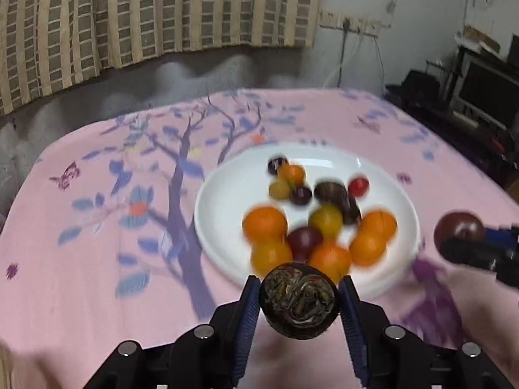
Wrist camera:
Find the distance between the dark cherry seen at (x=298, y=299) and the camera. 10.6cm from the camera.
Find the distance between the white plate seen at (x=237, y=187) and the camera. 31.9cm from the camera.
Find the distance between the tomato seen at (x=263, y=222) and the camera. 24.4cm from the camera.
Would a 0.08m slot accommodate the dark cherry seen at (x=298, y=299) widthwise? yes
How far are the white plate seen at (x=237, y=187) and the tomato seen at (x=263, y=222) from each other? Just about 9.7cm.
